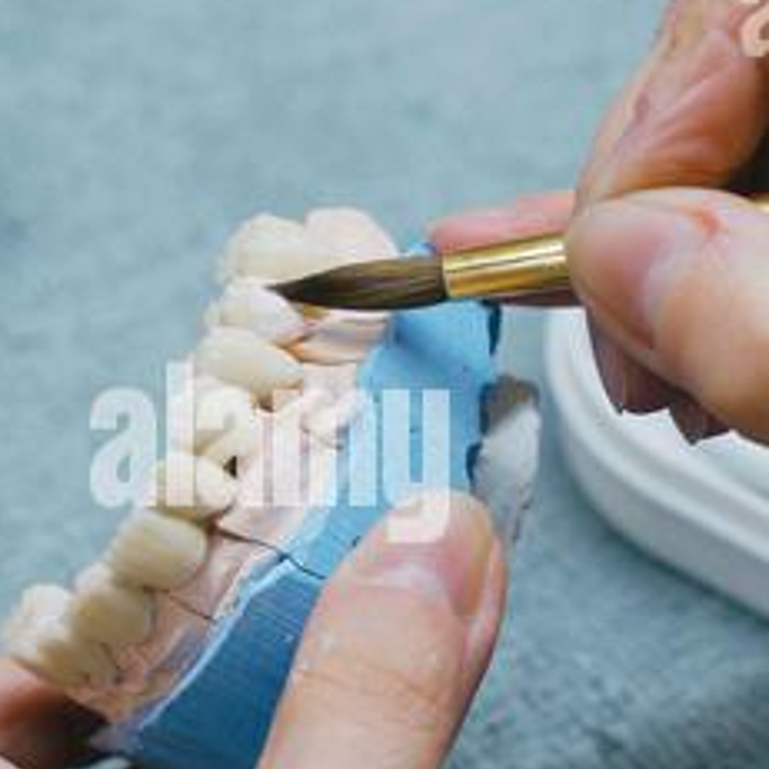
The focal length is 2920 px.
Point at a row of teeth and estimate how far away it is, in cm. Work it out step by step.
Position in the image: (194, 454)
Opposite edges: (58, 684), (331, 211)
Apparent span = sqrt((331 - 58)^2 + (684 - 211)^2) = 546 px
True span ≈ 5.6 cm
Depth = focal length * true span / apparent span = 2920 * 5.6 / 546 = 29.9 cm
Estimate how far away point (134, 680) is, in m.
0.305
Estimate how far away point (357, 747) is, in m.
0.264
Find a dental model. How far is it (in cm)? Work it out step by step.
Position in the image: (257, 504)
Opposite edges: (104, 750), (391, 244)
Apparent span = sqrt((391 - 104)^2 + (750 - 244)^2) = 582 px
True span ≈ 5.9 cm
Depth = focal length * true span / apparent span = 2920 * 5.9 / 582 = 29.6 cm
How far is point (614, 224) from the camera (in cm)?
28.0
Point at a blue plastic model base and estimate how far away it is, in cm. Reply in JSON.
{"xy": [317, 547], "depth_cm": 28.5}
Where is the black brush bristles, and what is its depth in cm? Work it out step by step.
Position in the image: (371, 287)
Opposite edges: (274, 291), (444, 281)
Apparent span = sqrt((444 - 274)^2 + (291 - 281)^2) = 170 px
True span ≈ 1.7 cm
Depth = focal length * true span / apparent span = 2920 * 1.7 / 170 = 29.2 cm
